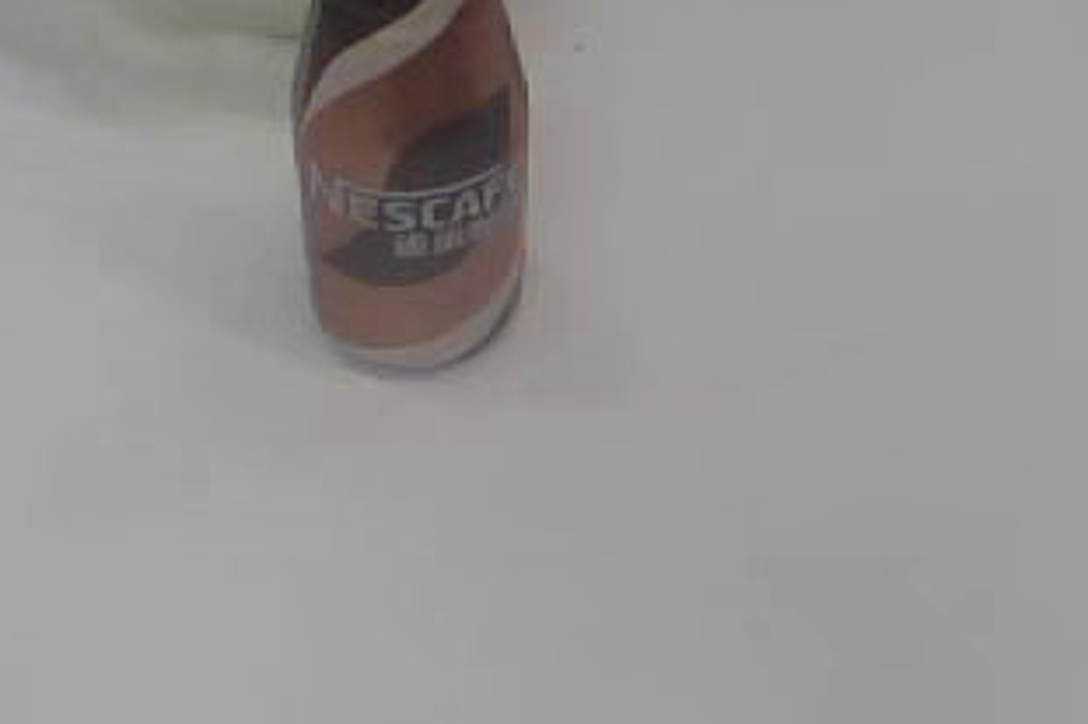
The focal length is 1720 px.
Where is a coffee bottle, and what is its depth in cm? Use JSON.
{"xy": [411, 113], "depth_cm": 38.8}
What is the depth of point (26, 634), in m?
0.411
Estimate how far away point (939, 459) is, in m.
0.427
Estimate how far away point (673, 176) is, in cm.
49.6
